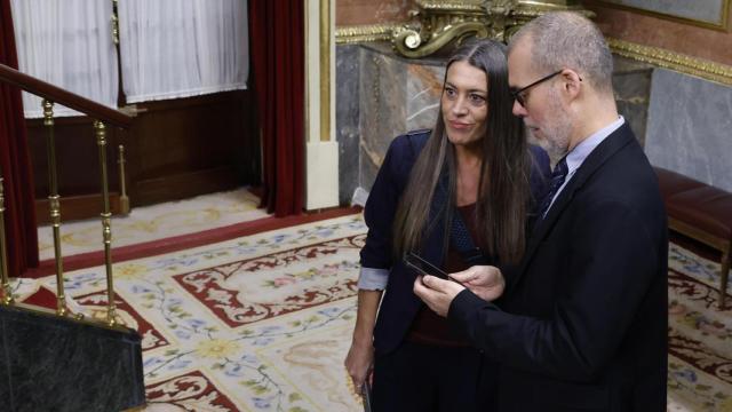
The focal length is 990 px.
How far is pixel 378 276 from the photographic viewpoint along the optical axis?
2709mm

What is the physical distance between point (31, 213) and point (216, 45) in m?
1.60

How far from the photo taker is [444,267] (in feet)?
8.39

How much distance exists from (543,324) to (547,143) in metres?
0.38

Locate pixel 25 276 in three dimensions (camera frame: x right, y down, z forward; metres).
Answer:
(-1.85, 0.38, 5.40)

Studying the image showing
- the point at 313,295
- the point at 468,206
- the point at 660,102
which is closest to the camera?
the point at 468,206

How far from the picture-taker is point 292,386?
14.1 ft

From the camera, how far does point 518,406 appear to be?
85.4 inches

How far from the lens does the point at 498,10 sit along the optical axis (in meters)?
6.00

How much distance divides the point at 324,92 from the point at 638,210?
441 cm

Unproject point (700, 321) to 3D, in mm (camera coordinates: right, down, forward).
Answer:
(1659, 570, 4918)

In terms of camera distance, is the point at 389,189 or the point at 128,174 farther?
the point at 128,174

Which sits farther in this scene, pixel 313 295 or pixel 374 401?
pixel 313 295

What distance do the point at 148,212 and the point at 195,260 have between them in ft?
3.14

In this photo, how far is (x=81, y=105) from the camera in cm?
372

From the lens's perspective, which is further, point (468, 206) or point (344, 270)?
point (344, 270)

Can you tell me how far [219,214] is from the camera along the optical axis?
639cm

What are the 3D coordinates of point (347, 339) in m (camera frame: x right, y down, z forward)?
(-0.09, 0.63, 4.68)

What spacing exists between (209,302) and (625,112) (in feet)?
9.53

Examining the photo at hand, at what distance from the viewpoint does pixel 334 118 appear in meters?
6.28

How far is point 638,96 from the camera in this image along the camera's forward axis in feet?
20.2

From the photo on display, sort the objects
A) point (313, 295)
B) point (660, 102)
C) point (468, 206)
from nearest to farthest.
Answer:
point (468, 206)
point (313, 295)
point (660, 102)

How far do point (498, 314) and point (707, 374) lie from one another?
8.88 ft
